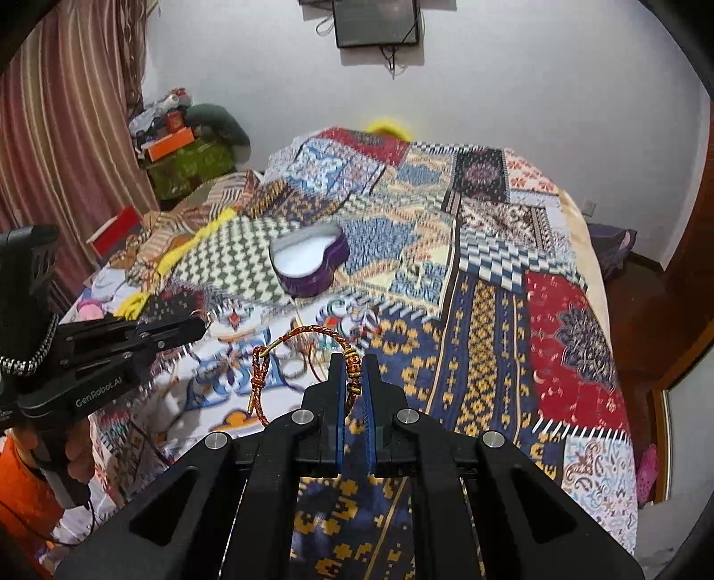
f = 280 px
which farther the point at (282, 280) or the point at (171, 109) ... The point at (171, 109).
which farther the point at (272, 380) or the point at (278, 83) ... The point at (278, 83).
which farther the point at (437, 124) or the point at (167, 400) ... The point at (437, 124).
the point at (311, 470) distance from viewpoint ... 66 mm.
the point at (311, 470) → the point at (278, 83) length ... 1732 mm.
